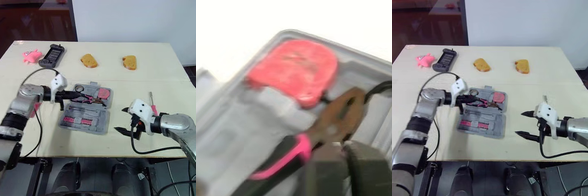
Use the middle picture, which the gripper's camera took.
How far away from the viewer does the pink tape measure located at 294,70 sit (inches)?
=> 8.9 inches.
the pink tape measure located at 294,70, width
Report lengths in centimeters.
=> 5.9 centimeters.
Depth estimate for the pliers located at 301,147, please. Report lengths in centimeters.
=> 18.9 centimeters.
